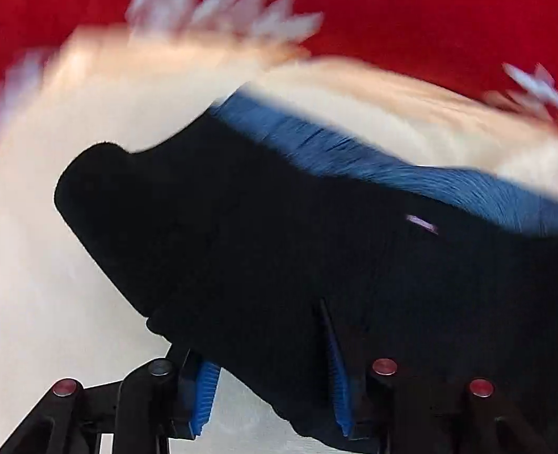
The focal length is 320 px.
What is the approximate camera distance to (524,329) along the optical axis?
0.442ft

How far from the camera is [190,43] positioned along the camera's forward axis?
0.865 feet

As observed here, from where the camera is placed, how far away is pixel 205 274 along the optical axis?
0.379 feet

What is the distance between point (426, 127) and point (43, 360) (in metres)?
0.33

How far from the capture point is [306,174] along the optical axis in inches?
6.69

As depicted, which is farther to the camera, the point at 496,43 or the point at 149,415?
the point at 496,43

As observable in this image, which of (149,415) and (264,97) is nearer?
(149,415)

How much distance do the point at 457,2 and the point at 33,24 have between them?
1.535 ft

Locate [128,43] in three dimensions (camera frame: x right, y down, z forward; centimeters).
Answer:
(-15.1, -18.5, 26.4)

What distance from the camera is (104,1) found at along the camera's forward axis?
23.3 cm

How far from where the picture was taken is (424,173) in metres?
0.17

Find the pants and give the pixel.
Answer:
[270,241]

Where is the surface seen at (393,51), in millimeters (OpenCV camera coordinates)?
(97, -145, 230)

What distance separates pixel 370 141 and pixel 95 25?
0.31 m

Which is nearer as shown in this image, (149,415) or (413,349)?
(149,415)

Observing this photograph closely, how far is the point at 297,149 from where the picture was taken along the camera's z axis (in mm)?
179

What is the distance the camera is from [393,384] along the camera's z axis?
0.226 ft

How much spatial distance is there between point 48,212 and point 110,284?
8.1cm
